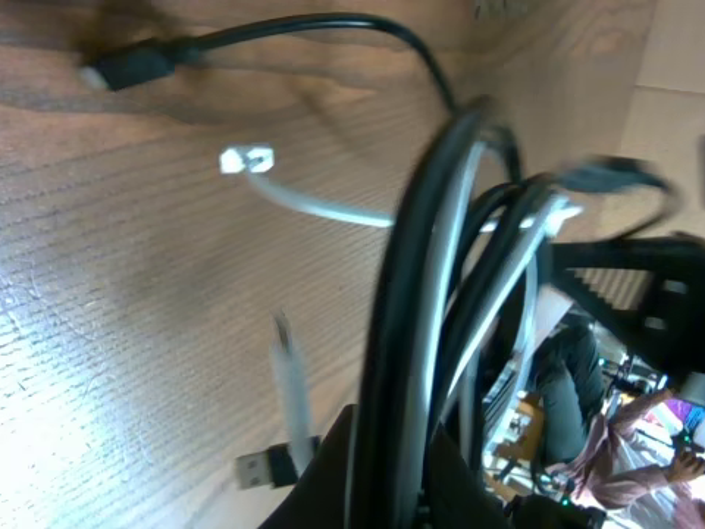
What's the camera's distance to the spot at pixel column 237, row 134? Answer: 20.1 centimeters
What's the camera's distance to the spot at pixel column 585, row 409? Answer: 190.8 centimeters
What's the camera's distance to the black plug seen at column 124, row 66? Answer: 15.8 centimeters
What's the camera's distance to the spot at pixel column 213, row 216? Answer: 20.5 centimeters
